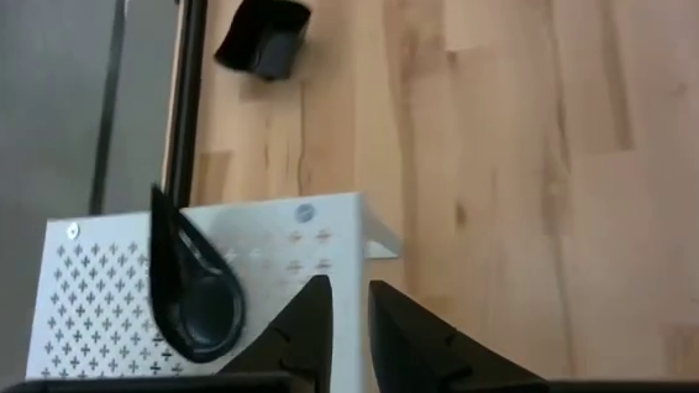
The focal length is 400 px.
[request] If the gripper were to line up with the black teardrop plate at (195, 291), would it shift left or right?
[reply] left
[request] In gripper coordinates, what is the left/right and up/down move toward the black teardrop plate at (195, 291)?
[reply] 7.3 centimeters to the left, then 4.8 centimeters down
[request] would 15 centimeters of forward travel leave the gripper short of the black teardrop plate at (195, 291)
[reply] no
